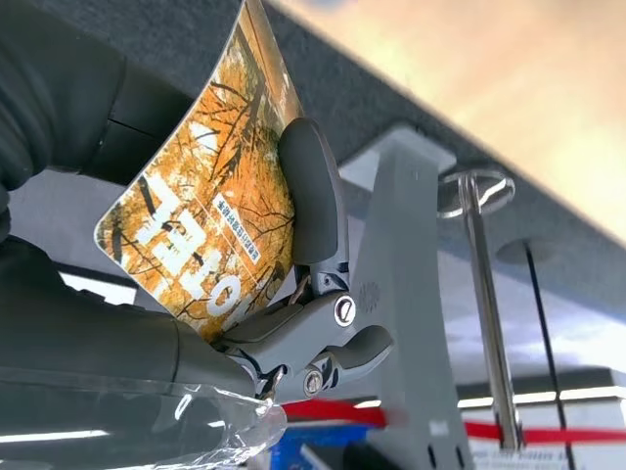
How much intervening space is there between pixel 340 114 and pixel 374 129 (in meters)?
0.126

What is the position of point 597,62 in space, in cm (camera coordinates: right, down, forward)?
(14.3, -8.7, 21.5)

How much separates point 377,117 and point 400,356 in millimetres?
686

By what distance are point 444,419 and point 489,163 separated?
33.62 inches

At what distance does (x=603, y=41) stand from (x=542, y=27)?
0.033 m

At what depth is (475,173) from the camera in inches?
58.25

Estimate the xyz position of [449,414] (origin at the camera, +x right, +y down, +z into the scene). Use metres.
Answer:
(0.334, 0.441, 1.032)

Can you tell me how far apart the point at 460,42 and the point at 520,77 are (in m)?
0.043

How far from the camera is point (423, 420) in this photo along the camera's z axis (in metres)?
0.988

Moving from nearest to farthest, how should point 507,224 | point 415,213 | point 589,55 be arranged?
point 589,55
point 415,213
point 507,224

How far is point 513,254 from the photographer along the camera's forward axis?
2.043 metres

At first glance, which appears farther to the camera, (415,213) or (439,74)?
(415,213)

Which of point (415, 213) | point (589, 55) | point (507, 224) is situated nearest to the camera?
point (589, 55)

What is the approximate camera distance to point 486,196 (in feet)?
5.241

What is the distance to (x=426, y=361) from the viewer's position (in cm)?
108.6

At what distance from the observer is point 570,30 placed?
0.201 m

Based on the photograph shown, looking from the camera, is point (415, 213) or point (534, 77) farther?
point (415, 213)

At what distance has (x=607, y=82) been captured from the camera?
22.6 centimetres

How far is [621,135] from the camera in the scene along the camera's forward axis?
25.9 cm

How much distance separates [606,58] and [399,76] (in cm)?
10.2

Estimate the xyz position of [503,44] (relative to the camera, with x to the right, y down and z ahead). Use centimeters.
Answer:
(9.3, -9.3, 20.8)

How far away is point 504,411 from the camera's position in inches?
48.76
